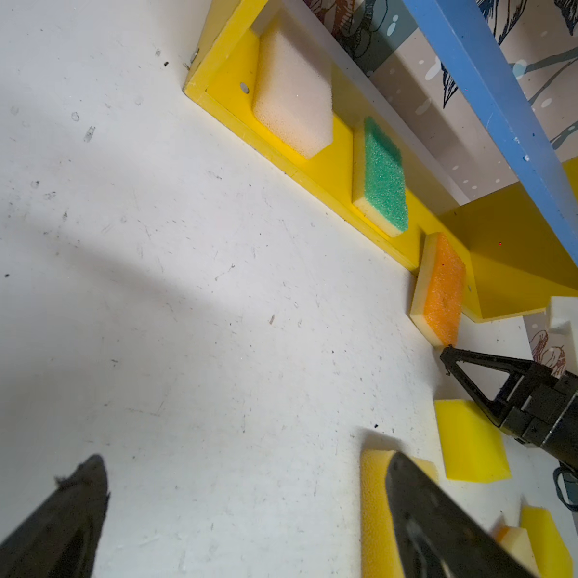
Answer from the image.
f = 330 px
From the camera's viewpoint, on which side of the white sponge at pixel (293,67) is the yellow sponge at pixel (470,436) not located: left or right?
Left
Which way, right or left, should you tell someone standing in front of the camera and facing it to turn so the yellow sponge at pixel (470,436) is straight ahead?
Left
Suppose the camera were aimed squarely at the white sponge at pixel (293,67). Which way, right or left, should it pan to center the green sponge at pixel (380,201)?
Right
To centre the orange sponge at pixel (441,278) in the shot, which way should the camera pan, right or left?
Right
